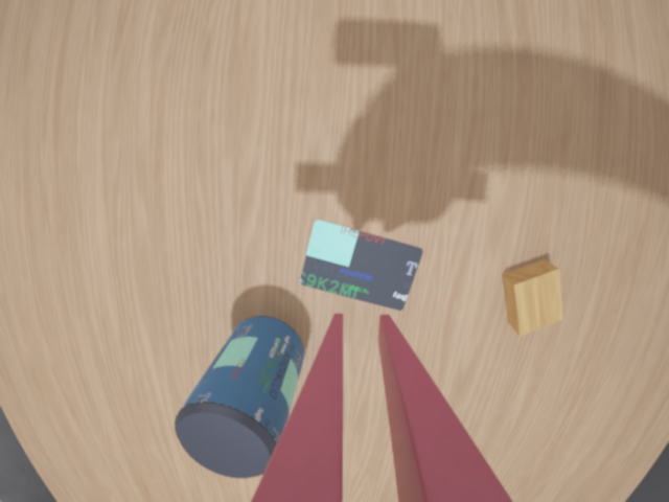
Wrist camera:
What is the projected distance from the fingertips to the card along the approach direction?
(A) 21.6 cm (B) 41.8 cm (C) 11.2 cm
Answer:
(C)
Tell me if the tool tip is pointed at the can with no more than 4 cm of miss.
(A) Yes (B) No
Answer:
(B)
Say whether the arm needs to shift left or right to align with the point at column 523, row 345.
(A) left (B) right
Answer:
(B)
